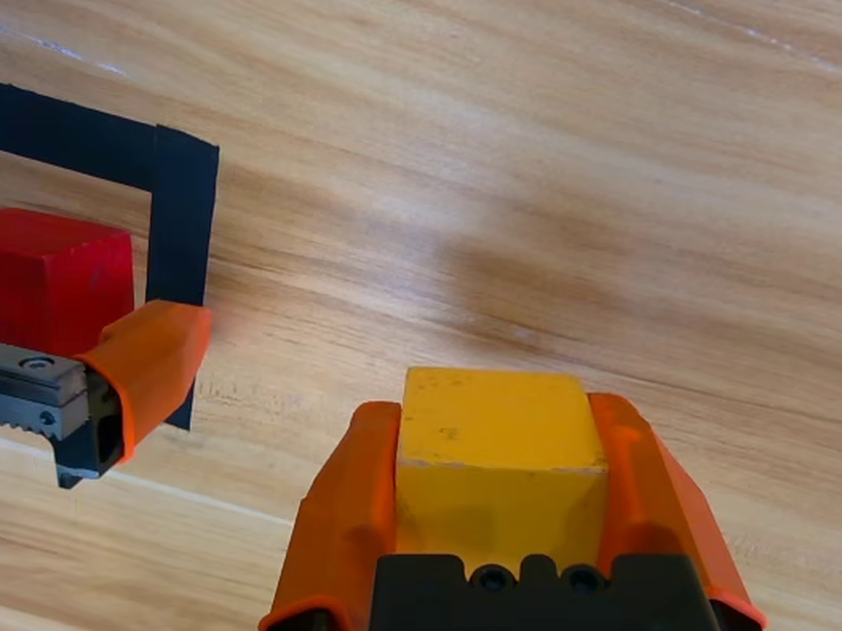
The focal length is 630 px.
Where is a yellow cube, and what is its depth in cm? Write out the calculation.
Pixel: (500, 465)
Edge pixels: (396, 467), (605, 478)
Size in the image = √((605 − 396)² + (478 − 467)²) = 209 px
Physical size ≈ 4.0 cm
Depth = focal length × physical size ÷ size in the image = 630 × 4.0 ÷ 209 = 12.1 cm
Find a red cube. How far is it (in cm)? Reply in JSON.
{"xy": [42, 278], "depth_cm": 16.6}
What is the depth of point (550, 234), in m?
0.189
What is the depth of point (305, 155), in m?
0.186
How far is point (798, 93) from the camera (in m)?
0.167
